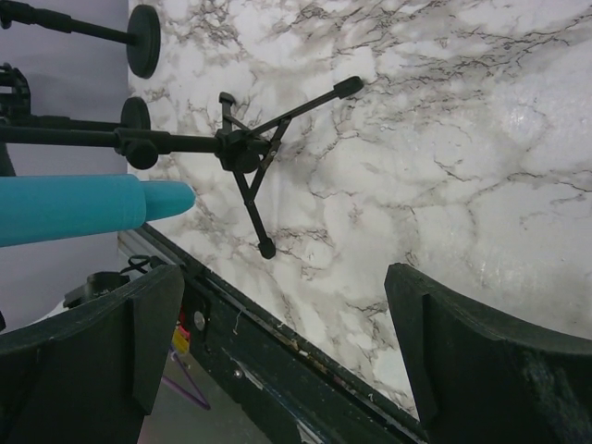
Do you think the surface at [544, 234] or the surface at [220, 239] is closer to the camera? Answer: The surface at [544, 234].
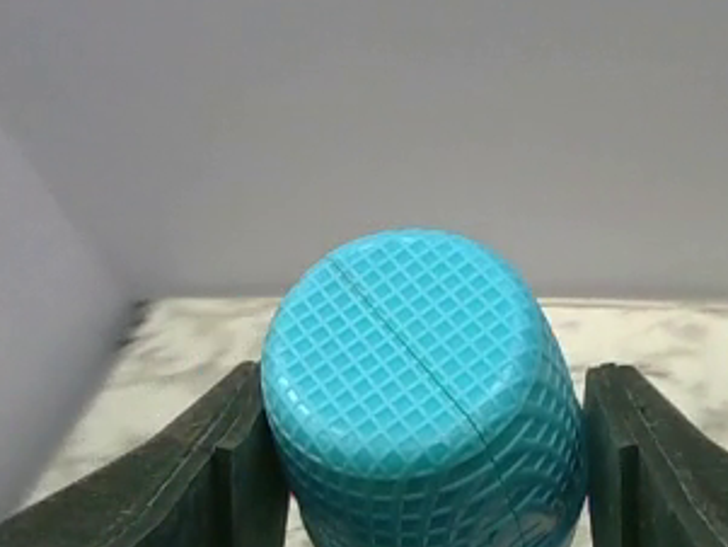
Do you think the surface at [683, 272] or the surface at [214, 468] is closer to the camera? Answer: The surface at [214, 468].
